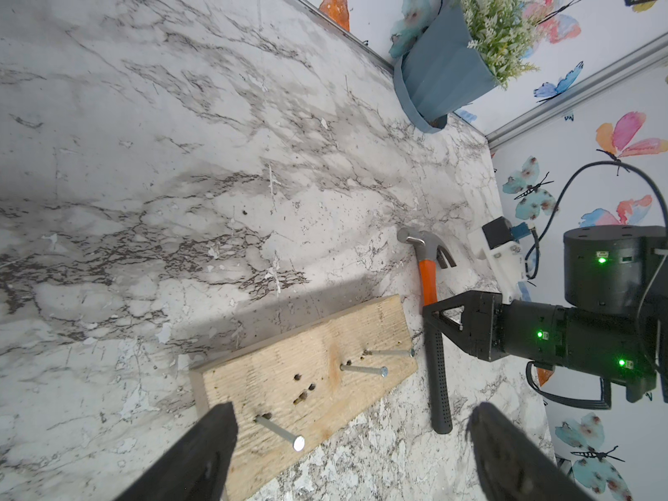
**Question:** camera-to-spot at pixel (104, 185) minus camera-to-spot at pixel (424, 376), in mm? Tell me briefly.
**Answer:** About -158 mm.

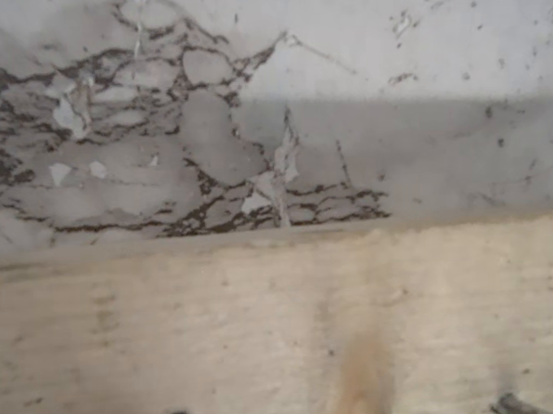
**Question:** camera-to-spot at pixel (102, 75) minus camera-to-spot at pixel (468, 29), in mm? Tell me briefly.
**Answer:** About -44 mm.

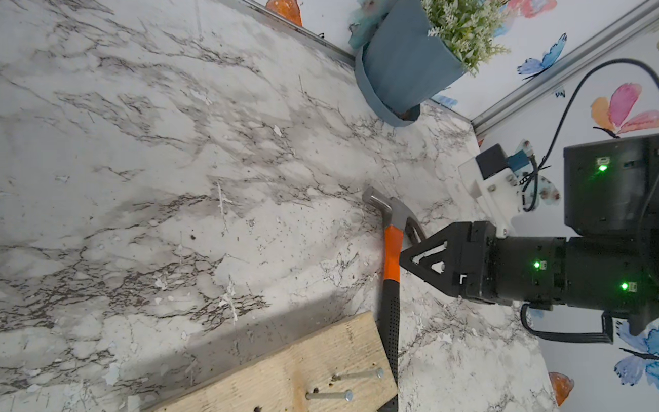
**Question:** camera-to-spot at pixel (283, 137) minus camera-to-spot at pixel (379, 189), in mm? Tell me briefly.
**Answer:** About -76 mm.

